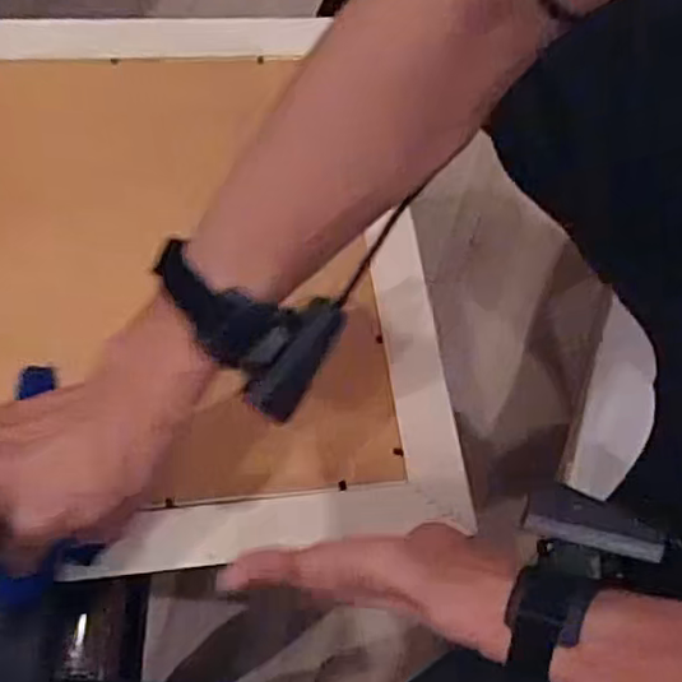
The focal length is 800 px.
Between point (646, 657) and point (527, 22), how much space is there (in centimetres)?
27.5

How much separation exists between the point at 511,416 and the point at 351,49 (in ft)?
2.517

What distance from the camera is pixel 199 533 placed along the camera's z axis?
18.98 inches

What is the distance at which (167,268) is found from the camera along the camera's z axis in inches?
15.61

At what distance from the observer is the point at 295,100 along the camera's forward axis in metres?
0.380

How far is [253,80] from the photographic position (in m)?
0.644

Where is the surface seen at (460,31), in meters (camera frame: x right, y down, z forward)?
(0.047, -0.123, 0.351)

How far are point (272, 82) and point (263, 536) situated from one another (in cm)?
35.4

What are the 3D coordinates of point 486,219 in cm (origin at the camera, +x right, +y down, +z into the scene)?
(19.8, -16.1, 117.8)

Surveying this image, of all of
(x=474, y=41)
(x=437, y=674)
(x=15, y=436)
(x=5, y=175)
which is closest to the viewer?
(x=474, y=41)

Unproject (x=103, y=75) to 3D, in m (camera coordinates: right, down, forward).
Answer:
(-0.184, -0.198, 0.628)

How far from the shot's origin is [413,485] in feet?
1.718

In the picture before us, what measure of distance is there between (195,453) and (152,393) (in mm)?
115

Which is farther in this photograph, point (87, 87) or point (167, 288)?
point (87, 87)

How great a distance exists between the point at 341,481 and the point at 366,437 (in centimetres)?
3.4

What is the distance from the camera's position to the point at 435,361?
1.878ft

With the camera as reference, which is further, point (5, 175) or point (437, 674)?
point (5, 175)

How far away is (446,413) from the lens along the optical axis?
1.812 ft

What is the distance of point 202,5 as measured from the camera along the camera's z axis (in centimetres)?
175.1

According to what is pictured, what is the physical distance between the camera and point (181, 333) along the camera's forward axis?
0.389 metres

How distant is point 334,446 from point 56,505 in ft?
0.652

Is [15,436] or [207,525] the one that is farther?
[207,525]

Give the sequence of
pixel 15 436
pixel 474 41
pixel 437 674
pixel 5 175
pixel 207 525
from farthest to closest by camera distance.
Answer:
pixel 5 175 > pixel 207 525 > pixel 437 674 > pixel 15 436 > pixel 474 41
